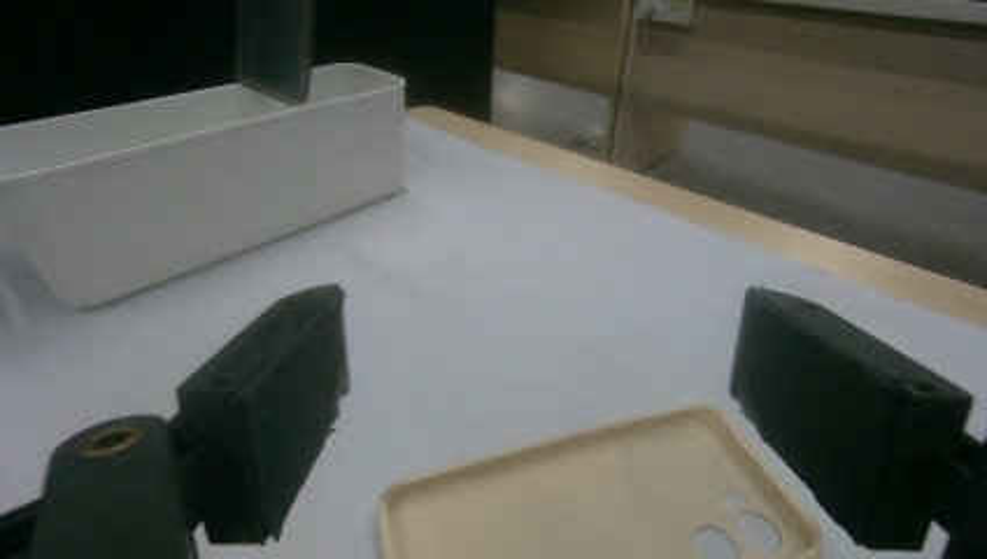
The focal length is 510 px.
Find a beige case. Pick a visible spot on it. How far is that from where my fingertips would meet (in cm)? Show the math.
Where the fingertips would meet: at (533, 308), depth ≈ 11.2 cm
Beige case: at (648, 487), depth ≈ 22.7 cm
Ahead = object depth − fingertip depth = 22.7 − 11.2 = 11.5 cm
Right of the fingertips ≈ 6.1 cm
Down from the fingertips ≈ 8.7 cm
Distance = √(ahead² + right² + down²) = √(11.5² + 6.1² + 8.7²) = 15.7 cm
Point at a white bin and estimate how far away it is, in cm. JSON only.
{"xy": [152, 185], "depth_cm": 30.9}
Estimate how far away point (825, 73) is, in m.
1.362
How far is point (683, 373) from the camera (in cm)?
28.4
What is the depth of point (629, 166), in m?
2.020
